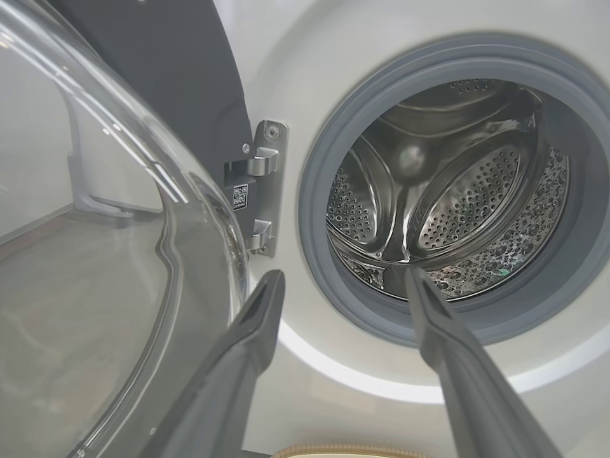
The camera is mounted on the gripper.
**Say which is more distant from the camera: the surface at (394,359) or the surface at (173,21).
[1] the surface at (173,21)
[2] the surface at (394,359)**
[2] the surface at (394,359)

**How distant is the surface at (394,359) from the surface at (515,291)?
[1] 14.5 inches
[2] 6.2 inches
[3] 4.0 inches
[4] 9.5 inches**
[2] 6.2 inches

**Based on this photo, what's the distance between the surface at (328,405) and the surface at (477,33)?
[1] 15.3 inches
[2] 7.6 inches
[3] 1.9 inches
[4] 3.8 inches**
[1] 15.3 inches

